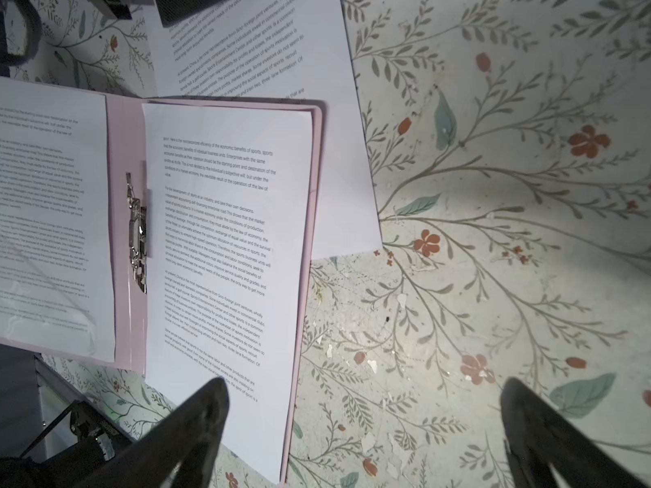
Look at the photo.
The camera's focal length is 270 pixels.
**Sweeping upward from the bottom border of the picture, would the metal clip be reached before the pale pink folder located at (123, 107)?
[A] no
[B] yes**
B

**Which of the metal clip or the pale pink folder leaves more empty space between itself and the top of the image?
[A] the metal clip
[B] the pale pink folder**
A

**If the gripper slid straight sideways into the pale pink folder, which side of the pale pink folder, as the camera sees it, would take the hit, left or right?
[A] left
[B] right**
B

